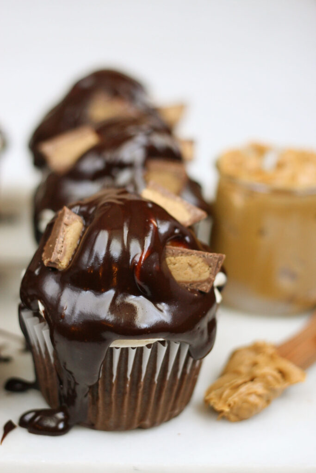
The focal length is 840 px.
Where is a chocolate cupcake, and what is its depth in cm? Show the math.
Position in the image: (118, 313)
Edges: (93, 427), (154, 184)
Size in the image = √((154 − 93)² + (427 − 184)²) = 251 px
Real size ≈ 8.4 cm
Distance from the camera = focal length × real size / size in the image = 840 × 8.4 / 251 = 28.1 cm
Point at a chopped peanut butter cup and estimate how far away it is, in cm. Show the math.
Position in the image: (63, 239)
Edges: (52, 267), (73, 212)
Size in the image = √((73 − 52)² + (267 − 212)²) = 59 px
Real size ≈ 2.0 cm
Distance from the camera = focal length × real size / size in the image = 840 × 2.0 / 59 = 28.5 cm
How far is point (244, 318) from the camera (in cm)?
39.1
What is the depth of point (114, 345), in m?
0.279
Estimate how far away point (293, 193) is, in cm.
36.3
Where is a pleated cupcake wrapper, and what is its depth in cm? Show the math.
Position in the image: (124, 380)
Edges: (34, 363), (191, 393)
Size in the image = √((191 − 34)² + (393 − 363)²) = 160 px
Real size ≈ 5.6 cm
Distance from the camera = focal length × real size / size in the image = 840 × 5.6 / 160 = 29.4 cm
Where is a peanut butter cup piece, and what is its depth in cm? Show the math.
Position in the image: (173, 204)
Edges: (145, 188), (202, 219)
Size in the image = √((202 − 145)² + (219 − 188)²) = 65 px
Real size ≈ 2.4 cm
Distance from the camera = focal length × real size / size in the image = 840 × 2.4 / 65 = 31.0 cm
